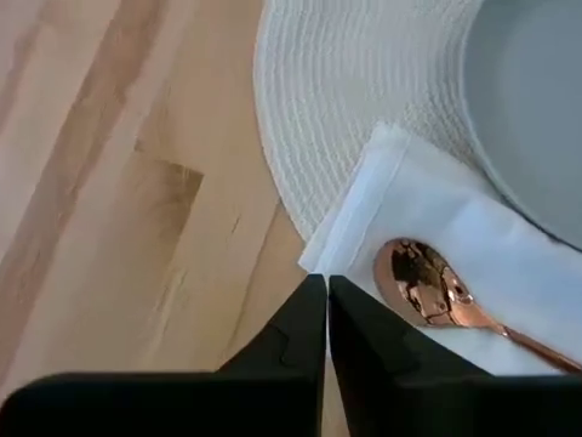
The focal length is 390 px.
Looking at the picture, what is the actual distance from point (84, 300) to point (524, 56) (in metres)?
0.303

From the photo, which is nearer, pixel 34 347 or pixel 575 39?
pixel 34 347

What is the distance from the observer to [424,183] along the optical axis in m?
0.210

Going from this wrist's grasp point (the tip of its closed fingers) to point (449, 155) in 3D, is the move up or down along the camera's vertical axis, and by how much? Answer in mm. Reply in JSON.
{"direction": "up", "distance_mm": 54}

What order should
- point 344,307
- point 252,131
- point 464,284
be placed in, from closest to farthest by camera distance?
point 344,307 < point 464,284 < point 252,131

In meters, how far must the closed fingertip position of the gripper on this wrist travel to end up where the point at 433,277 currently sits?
0.122

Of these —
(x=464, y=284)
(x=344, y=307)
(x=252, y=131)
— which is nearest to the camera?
(x=344, y=307)

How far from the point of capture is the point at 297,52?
0.810 ft

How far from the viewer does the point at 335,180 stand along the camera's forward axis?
233 mm

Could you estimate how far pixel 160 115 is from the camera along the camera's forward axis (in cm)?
23.9

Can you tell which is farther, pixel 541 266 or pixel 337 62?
pixel 337 62

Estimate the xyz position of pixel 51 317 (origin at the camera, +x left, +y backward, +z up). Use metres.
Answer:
(0.134, -0.218, -0.055)

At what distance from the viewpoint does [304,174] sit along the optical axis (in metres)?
0.233

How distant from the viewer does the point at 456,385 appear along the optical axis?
0.133ft

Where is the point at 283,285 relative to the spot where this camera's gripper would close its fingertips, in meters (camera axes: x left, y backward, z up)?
(0.015, -0.112, -0.018)

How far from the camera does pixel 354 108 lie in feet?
0.789

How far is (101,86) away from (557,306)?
29.4 cm

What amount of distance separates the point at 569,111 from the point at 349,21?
146mm

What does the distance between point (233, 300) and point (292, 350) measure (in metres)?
0.161

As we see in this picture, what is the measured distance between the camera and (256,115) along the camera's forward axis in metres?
0.240

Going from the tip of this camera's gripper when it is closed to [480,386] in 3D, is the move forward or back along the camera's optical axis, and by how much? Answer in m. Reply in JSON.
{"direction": "back", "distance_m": 0.073}

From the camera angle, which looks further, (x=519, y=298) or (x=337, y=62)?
(x=337, y=62)

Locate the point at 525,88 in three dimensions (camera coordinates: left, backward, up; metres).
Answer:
(-0.145, -0.241, 0.081)

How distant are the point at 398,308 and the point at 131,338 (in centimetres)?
14.7

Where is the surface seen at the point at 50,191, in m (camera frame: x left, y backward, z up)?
(0.142, -0.230, 0.016)

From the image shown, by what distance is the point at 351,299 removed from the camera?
8.8cm

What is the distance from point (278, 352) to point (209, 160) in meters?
0.186
